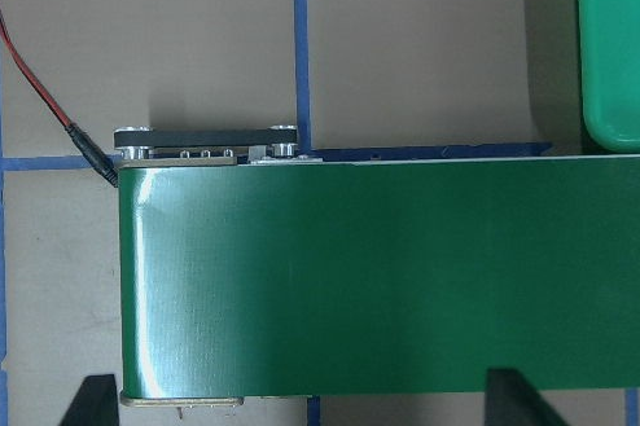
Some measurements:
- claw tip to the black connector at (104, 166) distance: 32.8 centimeters.
